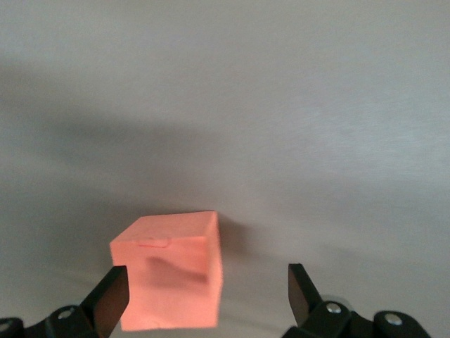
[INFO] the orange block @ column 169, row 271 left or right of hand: left
